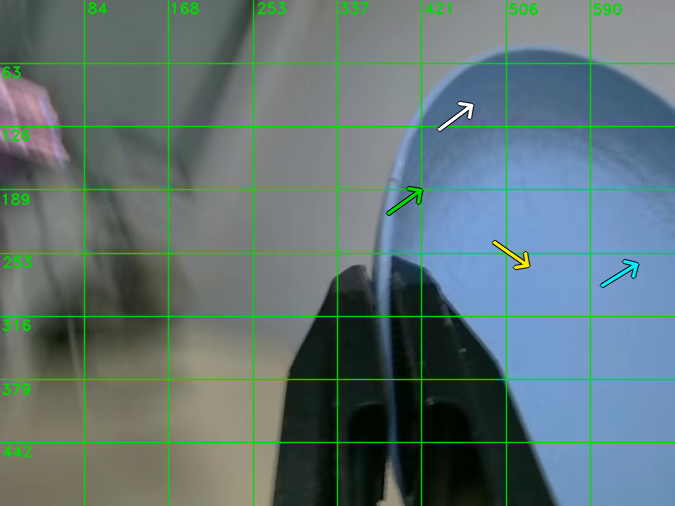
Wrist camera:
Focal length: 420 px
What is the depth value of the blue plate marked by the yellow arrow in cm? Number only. 12.8
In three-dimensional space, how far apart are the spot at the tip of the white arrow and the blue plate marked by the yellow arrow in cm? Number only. 5.2
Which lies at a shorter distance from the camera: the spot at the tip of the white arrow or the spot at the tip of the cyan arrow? spot at the tip of the white arrow
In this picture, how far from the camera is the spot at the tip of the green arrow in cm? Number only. 11.7
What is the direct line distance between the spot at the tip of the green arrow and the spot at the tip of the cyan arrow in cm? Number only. 9.6
